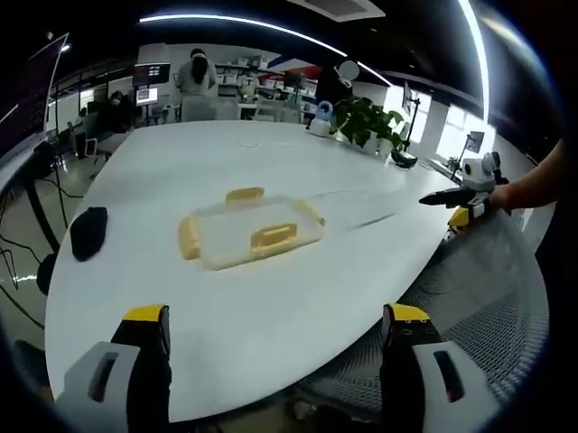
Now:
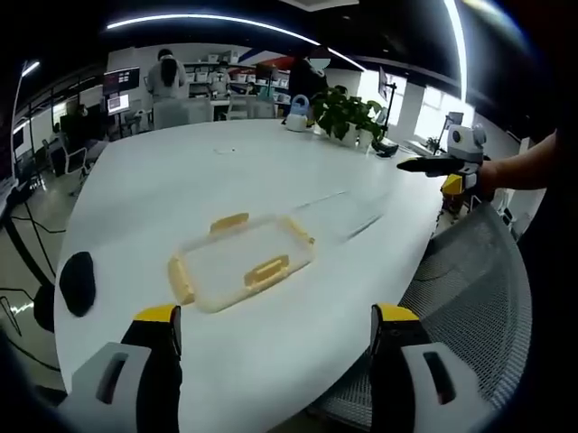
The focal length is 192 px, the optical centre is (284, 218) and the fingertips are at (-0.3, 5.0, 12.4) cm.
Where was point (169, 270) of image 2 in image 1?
[180, 228]
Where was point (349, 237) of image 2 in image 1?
[360, 226]
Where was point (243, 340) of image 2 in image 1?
[240, 299]
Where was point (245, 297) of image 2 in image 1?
[249, 260]
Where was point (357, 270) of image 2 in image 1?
[365, 255]
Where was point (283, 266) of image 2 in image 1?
[290, 235]
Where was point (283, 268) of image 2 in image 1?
[290, 237]
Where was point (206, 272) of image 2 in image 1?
[215, 234]
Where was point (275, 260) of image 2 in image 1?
[284, 226]
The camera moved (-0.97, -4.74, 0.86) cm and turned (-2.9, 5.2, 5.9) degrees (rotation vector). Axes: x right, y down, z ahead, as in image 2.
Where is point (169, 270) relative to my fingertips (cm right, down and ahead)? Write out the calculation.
In image 1: (180, 228)
Lens distortion: too large to triangulate
Depth by eye ≈ 20.7 cm
Right of the camera ≈ -14.7 cm
Down from the camera ≈ 6.6 cm
Offset = (right, down, depth) − fingertips = (-14.7, 6.6, 20.7) − (-0.3, 5.0, 12.4) = (-14.4, 1.6, 8.3) cm
Would closing now pinch that exact spot? no
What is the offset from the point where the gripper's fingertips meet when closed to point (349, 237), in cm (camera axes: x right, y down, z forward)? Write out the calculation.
In image 1: (360, 226)
Lens distortion: small
With the camera's turn undone = (360, 226) rotated by (2.9, -5.2, -5.9) degrees = (340, 209)
Parallax in y = 209 − 237 = -28 px
Pixels from centre = 209 − 218 = -9 px
Depth = (focal length × move down − pixels from centre × move ahead) ÷ parallax = (192 × (-4.74) − (-9) × 0.86) ÷ (-28) = (-910.08 − (-7.74)) ÷ (-28) = -902.34 ÷ (-28) = 32.2 cm
Right of the camera ≈ 11.3 cm
Down from the camera ≈ 3.3 cm
Offset = (right, down, depth) − fingertips = (11.3, 3.3, 32.2) − (-0.3, 5.0, 12.4) = (11.6, -1.7, 19.8) cm
Would closing now pinch that exact spot? no
